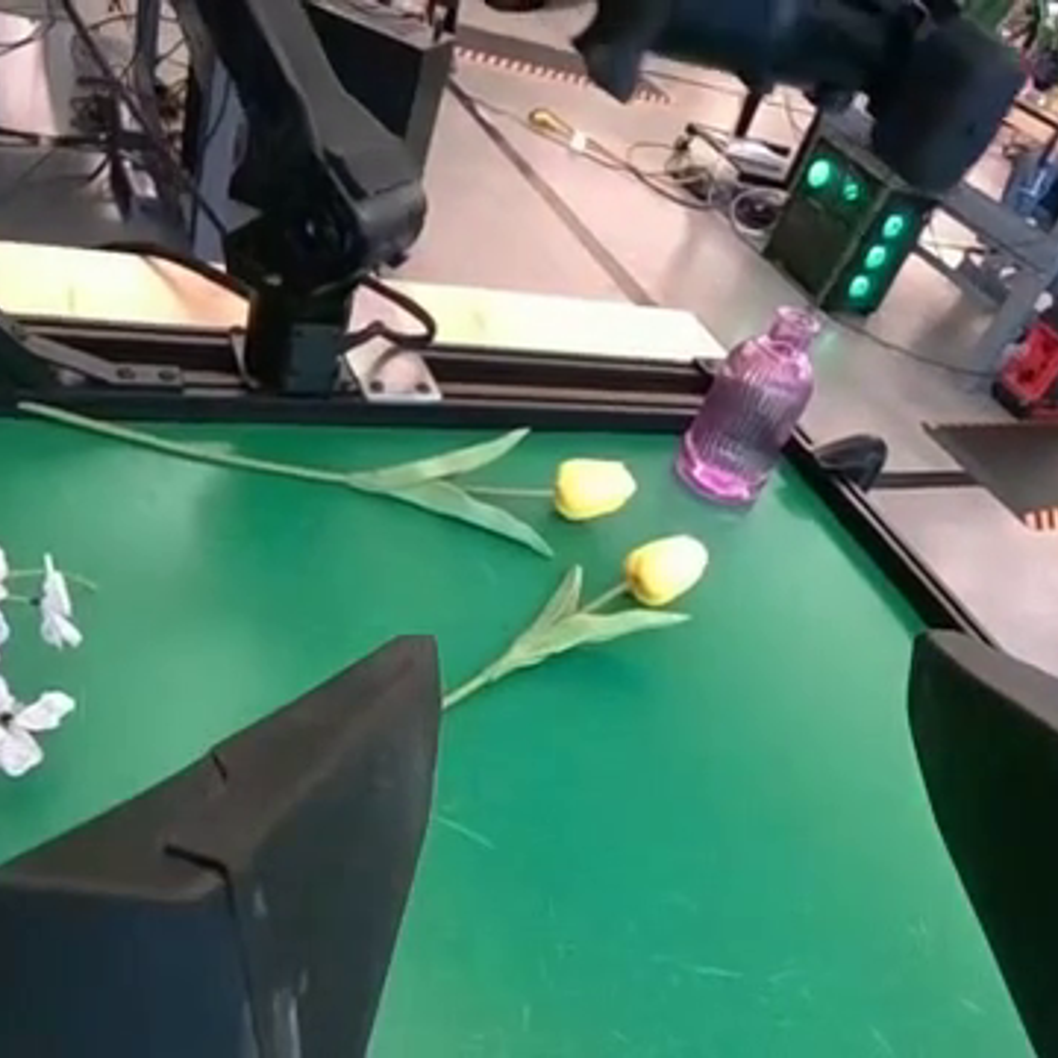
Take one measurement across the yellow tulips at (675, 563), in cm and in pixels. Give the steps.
True size: about 5.3 cm
Edge pixels: (625, 589), (707, 548)
Apparent size = sqrt((707 - 625)^2 + (589 - 548)^2) = 92 px
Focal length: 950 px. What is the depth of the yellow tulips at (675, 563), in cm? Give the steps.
Depth = focal length * true size / apparent size = 950 * 5.3 / 92 = 54.7 cm
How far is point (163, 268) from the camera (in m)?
0.650
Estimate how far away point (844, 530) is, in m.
0.684
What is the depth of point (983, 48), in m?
0.396
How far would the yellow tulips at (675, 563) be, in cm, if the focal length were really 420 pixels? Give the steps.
Depth = focal length * true size / apparent size = 420 * 5.3 / 92 = 24.2 cm
